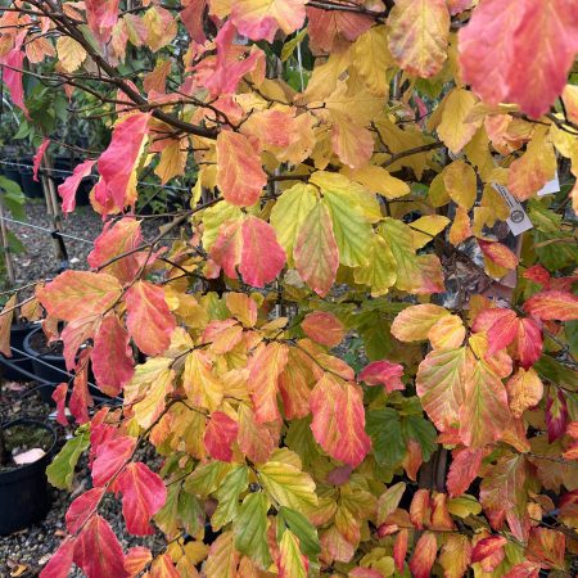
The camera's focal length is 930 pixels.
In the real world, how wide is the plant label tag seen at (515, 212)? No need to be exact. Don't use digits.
two centimetres

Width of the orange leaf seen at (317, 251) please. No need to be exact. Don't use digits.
four centimetres

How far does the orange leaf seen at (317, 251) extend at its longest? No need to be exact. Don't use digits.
nine centimetres

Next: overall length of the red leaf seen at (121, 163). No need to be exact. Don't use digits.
nine centimetres

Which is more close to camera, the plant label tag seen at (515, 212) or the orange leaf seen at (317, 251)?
the orange leaf

